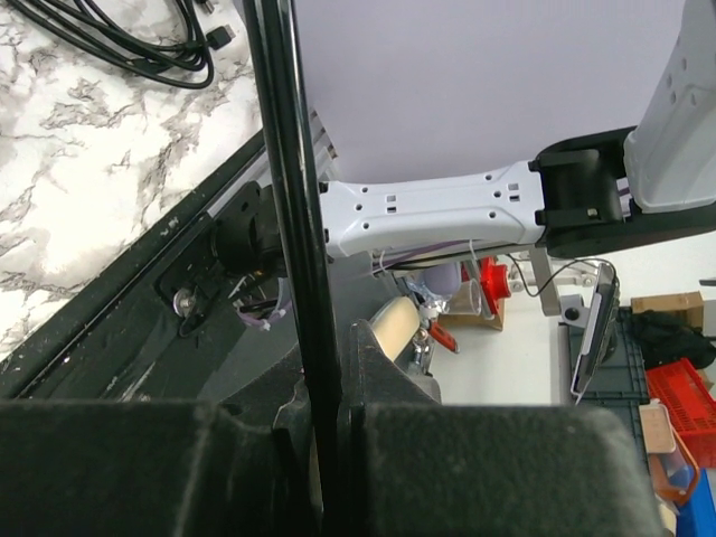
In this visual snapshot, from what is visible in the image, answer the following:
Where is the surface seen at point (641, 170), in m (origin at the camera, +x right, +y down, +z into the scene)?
(0.198, -0.073, 0.306)

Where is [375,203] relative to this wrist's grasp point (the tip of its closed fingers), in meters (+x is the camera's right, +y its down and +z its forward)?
(0.019, -0.080, 0.228)

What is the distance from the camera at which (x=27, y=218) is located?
32.8 cm

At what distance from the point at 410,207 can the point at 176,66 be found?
0.310 meters

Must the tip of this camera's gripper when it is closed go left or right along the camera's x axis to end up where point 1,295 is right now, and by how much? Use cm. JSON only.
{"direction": "left", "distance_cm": 24.9}

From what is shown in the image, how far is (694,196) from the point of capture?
304mm

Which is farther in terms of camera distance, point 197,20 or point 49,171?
point 197,20

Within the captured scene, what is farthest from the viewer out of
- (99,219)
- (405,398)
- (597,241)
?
(99,219)

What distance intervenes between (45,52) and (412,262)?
0.581m

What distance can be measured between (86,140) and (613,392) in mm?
2446

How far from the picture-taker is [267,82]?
6.5 centimetres

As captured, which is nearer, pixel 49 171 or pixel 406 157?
pixel 49 171

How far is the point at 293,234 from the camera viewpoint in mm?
75

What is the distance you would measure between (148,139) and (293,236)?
42.6 cm

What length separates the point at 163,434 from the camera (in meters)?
0.033

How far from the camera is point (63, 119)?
0.361m

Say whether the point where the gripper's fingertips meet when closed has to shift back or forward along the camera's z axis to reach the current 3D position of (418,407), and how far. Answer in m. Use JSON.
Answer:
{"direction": "back", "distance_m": 0.114}

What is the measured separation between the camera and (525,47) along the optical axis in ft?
1.800

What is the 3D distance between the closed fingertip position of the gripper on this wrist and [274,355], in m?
0.418

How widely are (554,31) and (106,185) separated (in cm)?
53.0

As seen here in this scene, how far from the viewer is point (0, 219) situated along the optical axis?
31.4 centimetres

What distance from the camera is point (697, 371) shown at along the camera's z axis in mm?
2197

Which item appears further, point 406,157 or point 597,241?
point 406,157

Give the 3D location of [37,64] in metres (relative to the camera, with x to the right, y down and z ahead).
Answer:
(-0.261, -0.169, 0.349)

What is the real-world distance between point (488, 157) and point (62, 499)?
27.29 inches

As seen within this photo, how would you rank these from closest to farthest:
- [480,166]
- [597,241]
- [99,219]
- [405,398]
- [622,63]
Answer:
[405,398] → [597,241] → [99,219] → [622,63] → [480,166]

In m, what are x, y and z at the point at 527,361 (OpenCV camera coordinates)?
(1.003, 0.530, 2.632)
